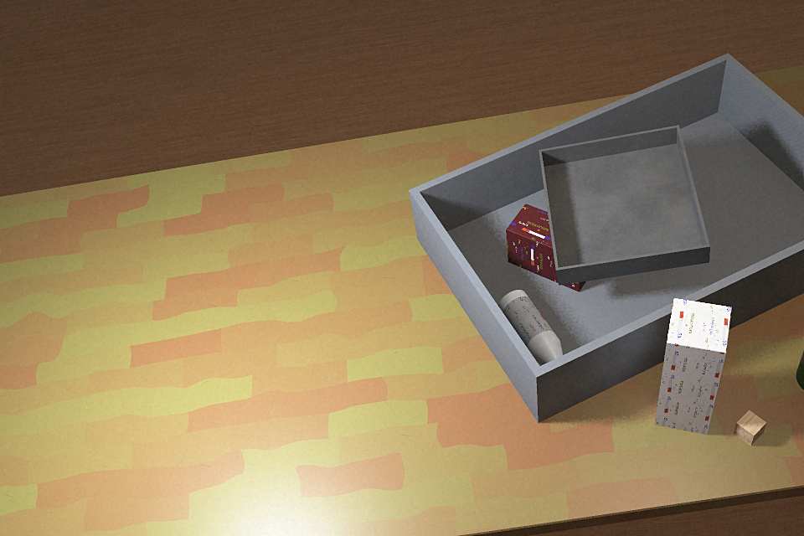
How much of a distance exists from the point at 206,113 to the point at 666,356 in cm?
221.8

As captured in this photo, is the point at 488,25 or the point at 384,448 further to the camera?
the point at 488,25

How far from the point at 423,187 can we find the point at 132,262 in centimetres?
53.2

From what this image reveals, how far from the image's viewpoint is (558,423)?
4.415 ft

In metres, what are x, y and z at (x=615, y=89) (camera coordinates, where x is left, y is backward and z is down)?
(-0.654, -2.914, -0.546)

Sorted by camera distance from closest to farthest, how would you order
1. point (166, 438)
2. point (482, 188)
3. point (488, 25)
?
1. point (166, 438)
2. point (482, 188)
3. point (488, 25)

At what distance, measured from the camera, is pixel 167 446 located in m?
1.405

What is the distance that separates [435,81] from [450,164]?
1.409 m

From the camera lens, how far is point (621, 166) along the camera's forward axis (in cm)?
148.9

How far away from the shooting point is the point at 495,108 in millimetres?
2930

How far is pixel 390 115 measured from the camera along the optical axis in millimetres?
2973

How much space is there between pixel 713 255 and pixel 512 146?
0.358m

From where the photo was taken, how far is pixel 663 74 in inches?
115.31

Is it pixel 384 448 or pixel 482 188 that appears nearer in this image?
pixel 384 448

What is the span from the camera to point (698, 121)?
66.18 inches

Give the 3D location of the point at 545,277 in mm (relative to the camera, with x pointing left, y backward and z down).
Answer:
(-227, -1505, 15)

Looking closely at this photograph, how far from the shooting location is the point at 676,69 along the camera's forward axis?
9.632 ft
